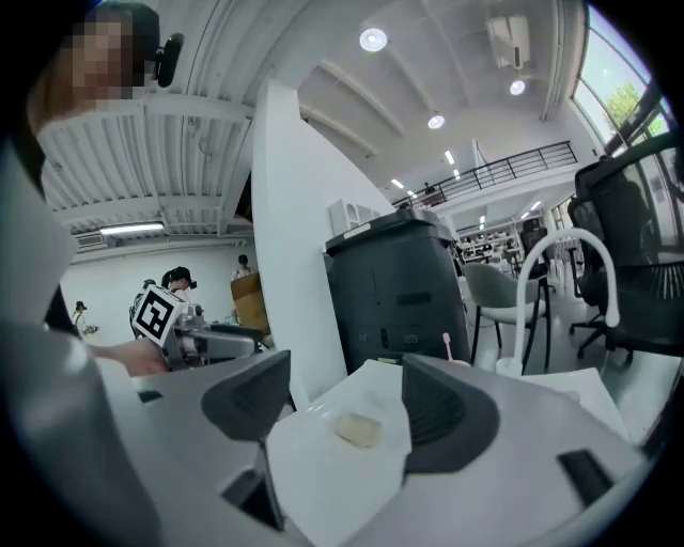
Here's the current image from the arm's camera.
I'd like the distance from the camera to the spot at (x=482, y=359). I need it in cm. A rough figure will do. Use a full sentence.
The spot at (x=482, y=359) has a depth from the camera of 94 centimetres.
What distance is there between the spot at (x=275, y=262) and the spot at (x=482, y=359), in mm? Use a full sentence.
A straight line from the spot at (x=275, y=262) to the spot at (x=482, y=359) would be 1562 millimetres long.
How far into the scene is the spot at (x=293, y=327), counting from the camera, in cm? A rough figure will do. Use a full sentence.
The spot at (x=293, y=327) is at a depth of 60 centimetres.
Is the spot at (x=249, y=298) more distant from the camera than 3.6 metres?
no
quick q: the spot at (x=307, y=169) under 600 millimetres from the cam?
no
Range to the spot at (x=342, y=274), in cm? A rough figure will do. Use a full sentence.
Looking through the camera, the spot at (x=342, y=274) is about 77 centimetres away.
